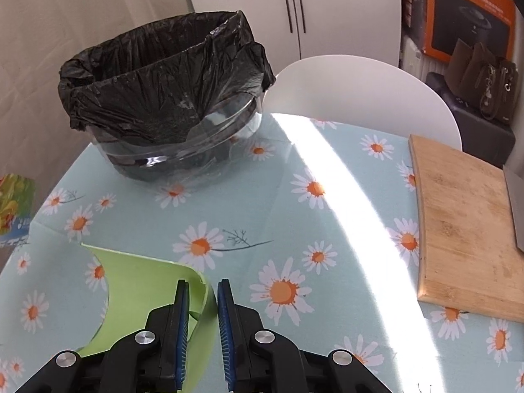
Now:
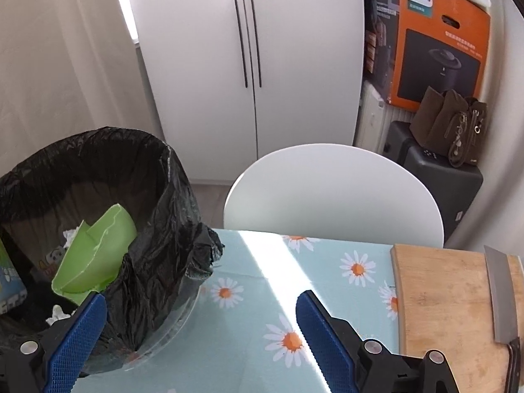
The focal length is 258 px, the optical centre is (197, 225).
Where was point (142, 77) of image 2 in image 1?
hidden
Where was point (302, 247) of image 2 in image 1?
[327, 126]
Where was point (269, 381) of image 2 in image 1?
[293, 218]
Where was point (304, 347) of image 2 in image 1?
[326, 195]
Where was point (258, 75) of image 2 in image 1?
[302, 22]
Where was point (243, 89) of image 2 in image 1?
[288, 34]
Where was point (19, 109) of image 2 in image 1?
[79, 37]
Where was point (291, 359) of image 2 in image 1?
[315, 202]
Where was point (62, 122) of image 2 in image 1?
hidden
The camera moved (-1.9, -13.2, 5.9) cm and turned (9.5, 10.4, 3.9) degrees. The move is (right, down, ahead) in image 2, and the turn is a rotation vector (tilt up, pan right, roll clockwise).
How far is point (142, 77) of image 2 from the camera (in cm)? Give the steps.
Same point in image 1: hidden, so can't triangulate
Depth ≈ 106.5 cm
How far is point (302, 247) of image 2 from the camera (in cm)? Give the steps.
Same point in image 1: (327, 126)
Lens distortion: too large to triangulate
Depth ≈ 33.1 cm
